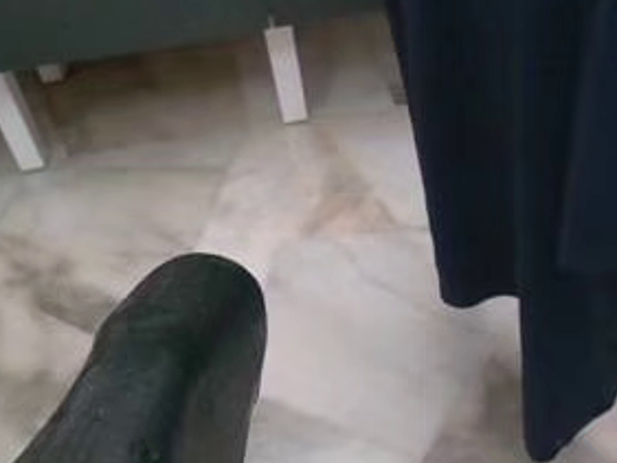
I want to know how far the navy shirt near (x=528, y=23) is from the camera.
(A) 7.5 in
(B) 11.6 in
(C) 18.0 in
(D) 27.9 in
C
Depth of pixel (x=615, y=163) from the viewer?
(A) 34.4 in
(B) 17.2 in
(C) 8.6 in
B
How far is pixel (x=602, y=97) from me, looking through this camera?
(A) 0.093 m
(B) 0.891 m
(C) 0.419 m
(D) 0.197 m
C
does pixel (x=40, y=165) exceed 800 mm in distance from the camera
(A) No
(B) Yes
B
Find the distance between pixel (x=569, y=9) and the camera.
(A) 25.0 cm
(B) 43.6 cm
B
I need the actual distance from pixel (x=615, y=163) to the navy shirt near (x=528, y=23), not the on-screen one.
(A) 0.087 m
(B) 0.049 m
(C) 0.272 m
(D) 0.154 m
A
